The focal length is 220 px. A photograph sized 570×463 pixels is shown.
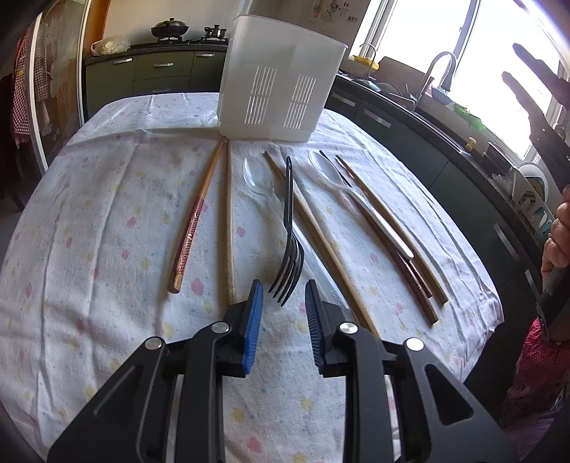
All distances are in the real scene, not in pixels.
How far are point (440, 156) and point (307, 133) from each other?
514 mm

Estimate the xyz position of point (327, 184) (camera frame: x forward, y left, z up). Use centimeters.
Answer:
(24.1, -5.1, 5.5)

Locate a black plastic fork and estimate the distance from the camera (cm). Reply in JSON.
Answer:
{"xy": [291, 239], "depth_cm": 16.4}

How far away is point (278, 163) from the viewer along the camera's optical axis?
0.242 m

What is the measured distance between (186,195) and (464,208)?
2.322 ft

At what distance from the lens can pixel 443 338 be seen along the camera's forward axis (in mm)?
141

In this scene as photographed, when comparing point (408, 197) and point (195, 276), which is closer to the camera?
point (195, 276)

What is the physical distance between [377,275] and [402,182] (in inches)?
9.07

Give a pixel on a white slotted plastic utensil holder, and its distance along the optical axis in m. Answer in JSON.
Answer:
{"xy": [278, 96], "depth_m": 0.231}

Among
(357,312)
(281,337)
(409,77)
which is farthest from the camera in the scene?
(409,77)

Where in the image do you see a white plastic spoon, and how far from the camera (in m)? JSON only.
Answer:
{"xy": [356, 199], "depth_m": 0.227}

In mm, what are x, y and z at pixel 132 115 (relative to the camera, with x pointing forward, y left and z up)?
(257, 247, 192)

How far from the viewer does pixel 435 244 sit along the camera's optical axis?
0.753 ft

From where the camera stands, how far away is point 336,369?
62 mm

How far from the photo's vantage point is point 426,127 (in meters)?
0.523

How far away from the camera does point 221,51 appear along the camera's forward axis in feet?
4.031

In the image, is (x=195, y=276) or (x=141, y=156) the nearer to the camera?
(x=195, y=276)

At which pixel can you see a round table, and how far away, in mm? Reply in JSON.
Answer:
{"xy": [107, 221], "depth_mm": 131}

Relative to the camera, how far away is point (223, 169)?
0.209 meters

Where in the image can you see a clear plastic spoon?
(258, 179)

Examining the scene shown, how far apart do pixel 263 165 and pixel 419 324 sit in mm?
220

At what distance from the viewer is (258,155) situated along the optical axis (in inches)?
9.61
